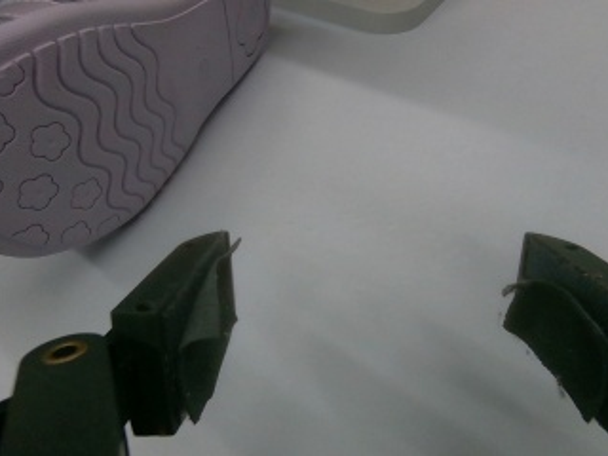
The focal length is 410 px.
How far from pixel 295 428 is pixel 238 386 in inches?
0.86

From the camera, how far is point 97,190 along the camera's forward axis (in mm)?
146

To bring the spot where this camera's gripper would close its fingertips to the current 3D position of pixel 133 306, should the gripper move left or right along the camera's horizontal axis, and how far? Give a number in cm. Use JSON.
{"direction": "left", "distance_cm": 4.4}

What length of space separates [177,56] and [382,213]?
3.92 inches

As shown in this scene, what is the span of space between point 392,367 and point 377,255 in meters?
0.04

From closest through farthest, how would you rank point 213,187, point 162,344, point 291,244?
point 162,344 → point 291,244 → point 213,187

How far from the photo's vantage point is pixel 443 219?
0.16 m

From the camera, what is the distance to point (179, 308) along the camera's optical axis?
69mm

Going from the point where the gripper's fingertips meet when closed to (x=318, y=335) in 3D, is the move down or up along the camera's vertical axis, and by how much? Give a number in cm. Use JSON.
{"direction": "down", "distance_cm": 2.9}

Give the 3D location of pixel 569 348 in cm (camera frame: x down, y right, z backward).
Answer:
(2.3, 5.1, -7.5)

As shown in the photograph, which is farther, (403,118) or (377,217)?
(403,118)

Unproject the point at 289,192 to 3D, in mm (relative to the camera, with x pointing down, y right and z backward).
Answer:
(-15, -6, -172)

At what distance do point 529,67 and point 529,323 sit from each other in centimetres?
16.9

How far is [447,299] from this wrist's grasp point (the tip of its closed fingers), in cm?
4.4

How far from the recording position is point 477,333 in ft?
0.42

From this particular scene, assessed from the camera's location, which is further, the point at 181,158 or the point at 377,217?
the point at 181,158

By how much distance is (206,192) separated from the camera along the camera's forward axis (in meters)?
0.18

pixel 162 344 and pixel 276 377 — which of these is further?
pixel 276 377

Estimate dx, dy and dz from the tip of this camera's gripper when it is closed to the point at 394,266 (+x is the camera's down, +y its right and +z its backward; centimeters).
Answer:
(0.7, 1.5, -3.5)

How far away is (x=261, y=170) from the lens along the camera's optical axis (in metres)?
0.18

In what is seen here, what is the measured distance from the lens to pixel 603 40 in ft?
0.69

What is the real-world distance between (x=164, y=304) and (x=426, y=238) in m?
0.11

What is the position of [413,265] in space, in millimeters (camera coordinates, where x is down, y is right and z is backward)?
(13, 40, -146)

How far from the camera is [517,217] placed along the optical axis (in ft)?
0.50

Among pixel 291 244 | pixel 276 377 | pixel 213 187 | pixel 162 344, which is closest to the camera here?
pixel 162 344

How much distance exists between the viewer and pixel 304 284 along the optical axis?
14.7 cm

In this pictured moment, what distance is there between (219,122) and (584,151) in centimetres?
16.5
